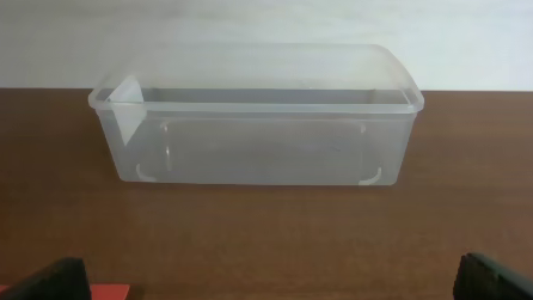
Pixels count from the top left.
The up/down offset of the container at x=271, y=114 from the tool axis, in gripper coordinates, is 0.063 metres down.
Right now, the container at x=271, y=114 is 0.263 metres from the gripper tips.
